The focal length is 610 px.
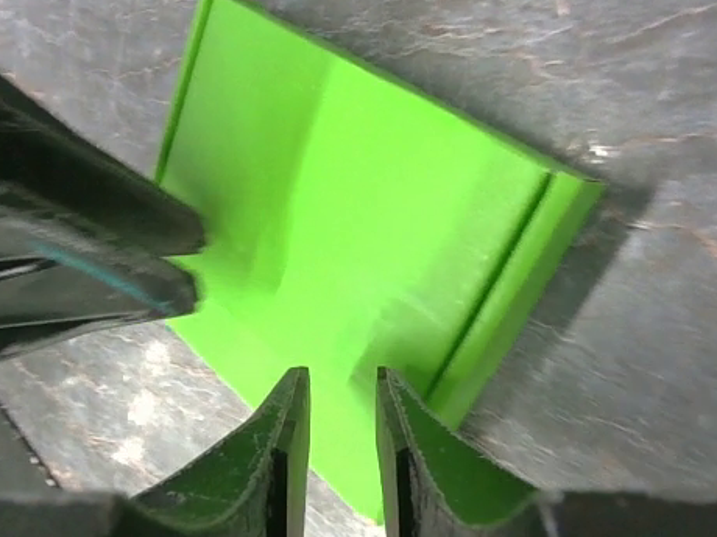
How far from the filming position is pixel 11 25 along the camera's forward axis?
1.017ft

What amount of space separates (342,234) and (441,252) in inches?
1.16

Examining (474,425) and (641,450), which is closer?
(641,450)

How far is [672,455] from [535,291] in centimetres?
4.8

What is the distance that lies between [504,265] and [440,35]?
0.071 meters

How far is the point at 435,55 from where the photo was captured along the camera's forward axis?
0.168 meters

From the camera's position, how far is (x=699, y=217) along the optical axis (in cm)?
13.2

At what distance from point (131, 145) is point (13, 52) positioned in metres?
0.115

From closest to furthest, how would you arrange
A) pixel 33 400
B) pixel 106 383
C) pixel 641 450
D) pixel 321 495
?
1. pixel 641 450
2. pixel 321 495
3. pixel 106 383
4. pixel 33 400

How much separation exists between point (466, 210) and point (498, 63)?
0.047 m

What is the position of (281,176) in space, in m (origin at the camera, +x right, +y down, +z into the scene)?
(-0.021, -0.025, 0.169)

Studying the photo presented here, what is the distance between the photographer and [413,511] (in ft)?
0.275

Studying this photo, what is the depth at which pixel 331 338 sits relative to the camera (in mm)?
162

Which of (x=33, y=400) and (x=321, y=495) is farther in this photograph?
(x=33, y=400)

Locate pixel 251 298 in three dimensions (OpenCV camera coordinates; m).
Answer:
(-0.032, 0.009, 0.179)

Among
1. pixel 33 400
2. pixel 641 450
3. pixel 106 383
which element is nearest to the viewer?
pixel 641 450

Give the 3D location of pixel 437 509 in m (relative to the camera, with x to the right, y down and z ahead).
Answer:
(0.009, 0.027, 0.066)

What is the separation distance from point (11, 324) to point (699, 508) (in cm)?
16.3

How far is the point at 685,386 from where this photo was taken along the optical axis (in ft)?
0.442

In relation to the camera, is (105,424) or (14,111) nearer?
(14,111)

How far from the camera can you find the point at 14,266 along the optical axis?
14.4cm

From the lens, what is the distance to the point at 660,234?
0.137 meters

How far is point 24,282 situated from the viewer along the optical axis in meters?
0.147
